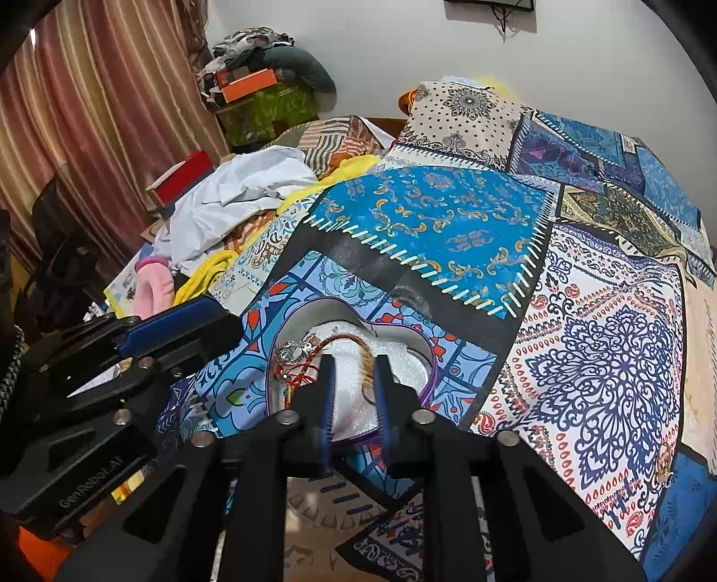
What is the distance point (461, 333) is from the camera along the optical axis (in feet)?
0.60

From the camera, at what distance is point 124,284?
0.65 metres

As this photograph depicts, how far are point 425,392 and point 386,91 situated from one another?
61.80 inches

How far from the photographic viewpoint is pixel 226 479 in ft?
0.20

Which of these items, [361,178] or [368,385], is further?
[361,178]

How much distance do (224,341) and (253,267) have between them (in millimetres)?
183

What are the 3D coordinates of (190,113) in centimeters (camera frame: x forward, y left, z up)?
(115.6, 93.0, 106.9)

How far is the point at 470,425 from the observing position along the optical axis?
0.14 m

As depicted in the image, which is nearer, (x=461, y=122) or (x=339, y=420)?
(x=339, y=420)

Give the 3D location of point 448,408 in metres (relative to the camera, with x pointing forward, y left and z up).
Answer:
(0.151, -0.060, -0.068)

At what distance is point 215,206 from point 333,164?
382 mm

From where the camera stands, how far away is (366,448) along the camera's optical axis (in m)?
0.14

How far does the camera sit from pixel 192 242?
1.879 feet

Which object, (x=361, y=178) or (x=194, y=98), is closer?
(x=361, y=178)

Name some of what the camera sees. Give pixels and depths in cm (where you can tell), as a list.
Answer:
- red-and-gold thread bracelet (367, 364)
- patchwork bedspread (605, 358)
- heart-shaped box (406, 347): 15.7 cm

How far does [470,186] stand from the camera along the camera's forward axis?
0.28 m

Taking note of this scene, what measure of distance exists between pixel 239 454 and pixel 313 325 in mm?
120

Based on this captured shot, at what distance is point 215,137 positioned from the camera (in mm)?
1327
